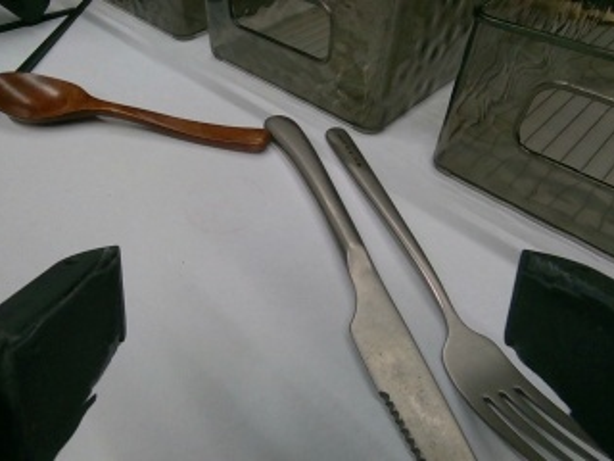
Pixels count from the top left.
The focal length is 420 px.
Compute the depth of the steel knife at pixel (365, 317) in camera coordinates. Tell me briefly.
160 mm or so.
How far is the spot at pixel (87, 123) located from the steel knife at pixel (365, 317)? Tell me briefly.
Roughly 201 mm.
what is distance of the spot at pixel (555, 433) to the camera
Tell me briefly.
About 134 mm from the camera.
Find the distance between the spot at pixel (141, 41) and the spot at pixel (27, 200). Tell me briefly.
175 mm
